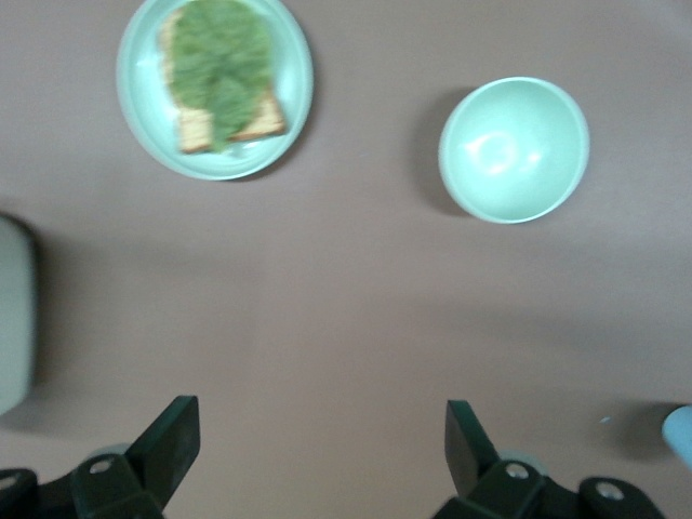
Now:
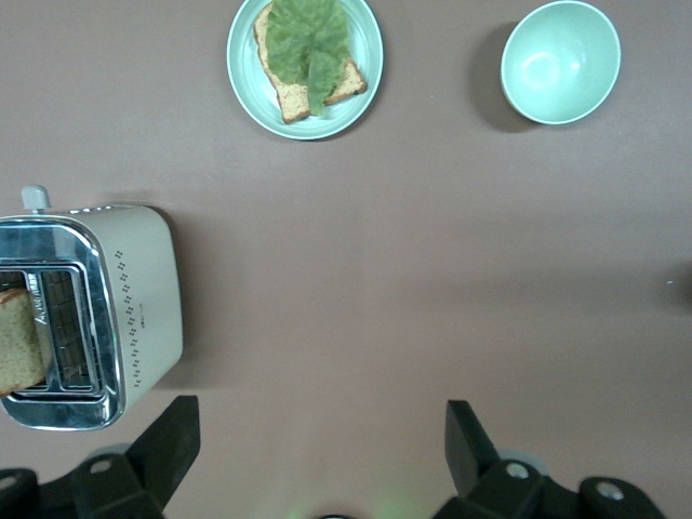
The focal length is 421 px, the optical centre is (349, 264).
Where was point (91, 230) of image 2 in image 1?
out of view
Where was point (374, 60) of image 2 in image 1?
[300, 100]
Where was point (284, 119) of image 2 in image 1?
[182, 149]
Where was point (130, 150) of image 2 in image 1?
out of view
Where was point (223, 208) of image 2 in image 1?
[99, 236]
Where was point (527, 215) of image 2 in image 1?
[454, 314]
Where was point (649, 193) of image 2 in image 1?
[598, 315]
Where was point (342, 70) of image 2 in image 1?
[255, 105]
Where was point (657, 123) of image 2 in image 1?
[620, 238]
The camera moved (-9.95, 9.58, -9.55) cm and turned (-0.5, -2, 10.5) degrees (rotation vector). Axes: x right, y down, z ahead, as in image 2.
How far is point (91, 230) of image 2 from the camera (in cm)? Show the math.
Same point in image 1: out of view, so can't triangulate
Estimated depth ≈ 44.5 cm
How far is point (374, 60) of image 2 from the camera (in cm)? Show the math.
Same point in image 1: (300, 100)
Lens distortion: small
Without the rotation = (300, 100) rotated by (0.5, 2, -10.5) degrees = (285, 107)
Shift in x = 285 - 374 = -89 px
Pixels from centre = 285 - 349 = -64 px
Depth = (focal length · move right - pixels from centre · move ahead) / shift = (421 · (-9.95) - (-64) · (-9.55)) / (-89) = (-4188.95 - 611.2) / (-89) = -4800.15 / (-89) = 53.9 cm
